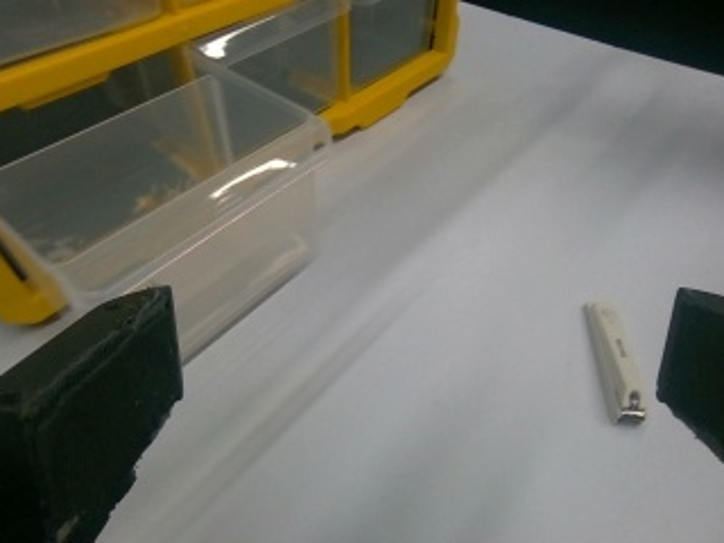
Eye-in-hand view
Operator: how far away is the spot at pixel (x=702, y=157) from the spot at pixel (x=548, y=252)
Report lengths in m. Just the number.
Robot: 0.178
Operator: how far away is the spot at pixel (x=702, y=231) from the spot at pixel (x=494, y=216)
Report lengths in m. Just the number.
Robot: 0.136
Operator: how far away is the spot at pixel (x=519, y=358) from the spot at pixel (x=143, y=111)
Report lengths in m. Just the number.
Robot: 0.214
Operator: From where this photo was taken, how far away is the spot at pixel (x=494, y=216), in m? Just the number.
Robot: 0.323
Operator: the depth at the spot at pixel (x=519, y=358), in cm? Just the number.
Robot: 25.0
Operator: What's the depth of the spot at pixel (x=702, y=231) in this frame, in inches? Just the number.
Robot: 12.3
